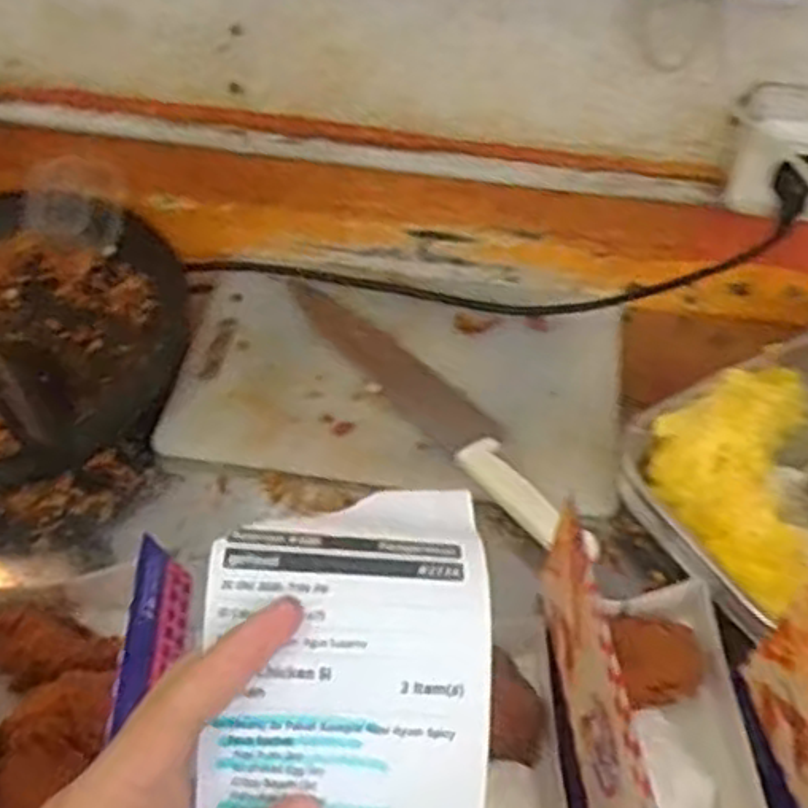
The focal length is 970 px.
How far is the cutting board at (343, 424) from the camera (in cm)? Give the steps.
Edges: (181, 370), (619, 415)
Physical span ~ 35.9 cm
Span in the image = sqrt((619 - 181)**2 + (415 - 370)**2) = 440 px
Depth = focal length * physical span / span in the image = 970 * 35.9 / 440 = 79.1 cm
